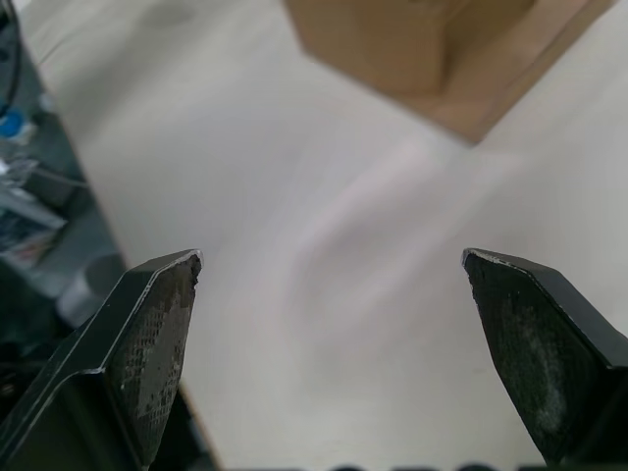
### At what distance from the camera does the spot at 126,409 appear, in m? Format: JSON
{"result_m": 0.061}

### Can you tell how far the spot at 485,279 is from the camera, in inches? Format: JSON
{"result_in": 3.5}

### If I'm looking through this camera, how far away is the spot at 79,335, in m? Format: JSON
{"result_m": 0.062}

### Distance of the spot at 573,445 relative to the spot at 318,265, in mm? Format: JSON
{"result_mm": 117}

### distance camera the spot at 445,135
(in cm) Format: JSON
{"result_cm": 17.4}

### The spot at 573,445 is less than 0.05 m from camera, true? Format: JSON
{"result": false}

